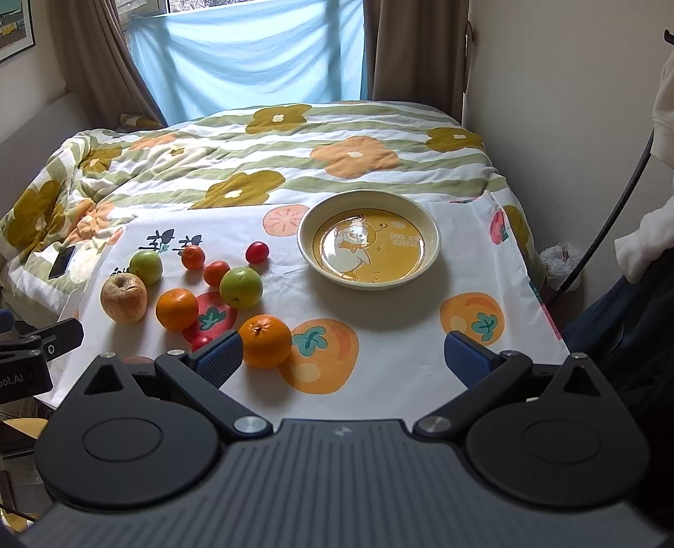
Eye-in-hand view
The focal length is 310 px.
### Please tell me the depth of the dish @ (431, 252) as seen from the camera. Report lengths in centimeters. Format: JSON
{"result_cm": 41.6}

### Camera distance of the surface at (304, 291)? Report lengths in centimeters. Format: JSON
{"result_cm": 40.8}

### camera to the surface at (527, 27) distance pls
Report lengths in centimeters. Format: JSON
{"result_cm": 72.9}

